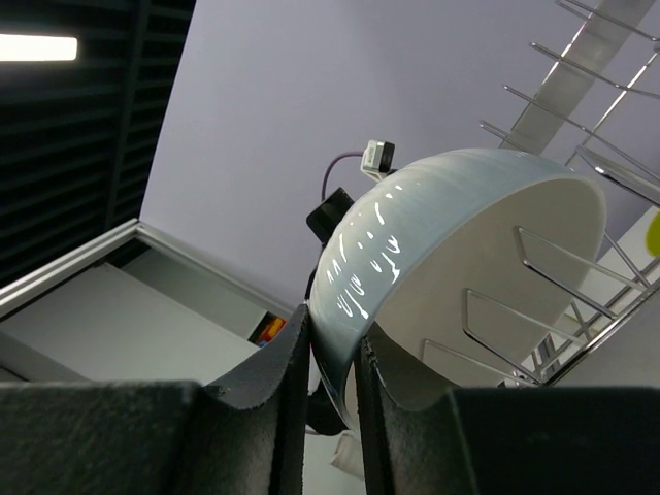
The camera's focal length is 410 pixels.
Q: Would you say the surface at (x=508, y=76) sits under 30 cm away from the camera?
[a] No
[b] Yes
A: a
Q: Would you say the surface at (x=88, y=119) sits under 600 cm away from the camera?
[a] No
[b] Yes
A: b
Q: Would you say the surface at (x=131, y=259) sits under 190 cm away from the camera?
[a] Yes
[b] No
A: b
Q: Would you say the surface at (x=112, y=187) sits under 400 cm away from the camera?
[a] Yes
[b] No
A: a
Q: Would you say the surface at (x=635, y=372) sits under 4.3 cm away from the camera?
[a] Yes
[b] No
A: b
